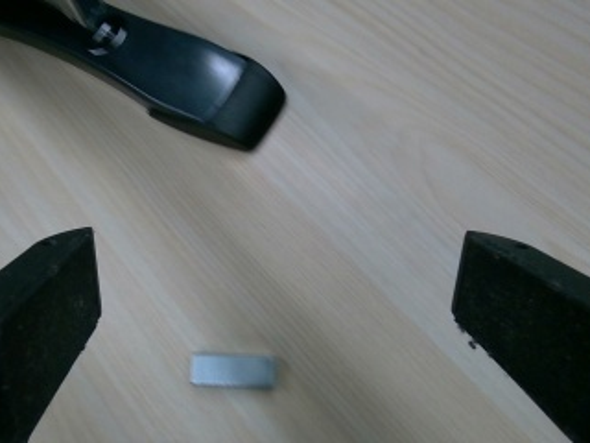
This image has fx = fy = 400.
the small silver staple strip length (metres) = 0.034
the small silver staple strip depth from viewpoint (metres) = 0.162
